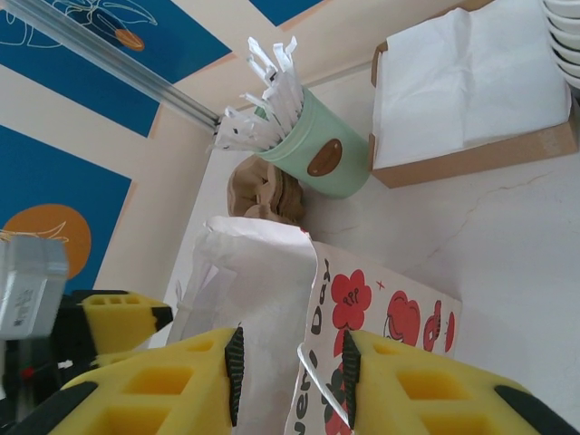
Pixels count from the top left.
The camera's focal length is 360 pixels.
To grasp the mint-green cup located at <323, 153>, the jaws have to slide right.
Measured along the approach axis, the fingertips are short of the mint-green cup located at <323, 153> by 38 cm.
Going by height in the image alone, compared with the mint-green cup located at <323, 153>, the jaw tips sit lower.
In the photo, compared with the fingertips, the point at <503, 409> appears lower.
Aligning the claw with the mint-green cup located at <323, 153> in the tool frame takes 4 cm to the right and 6 cm down.
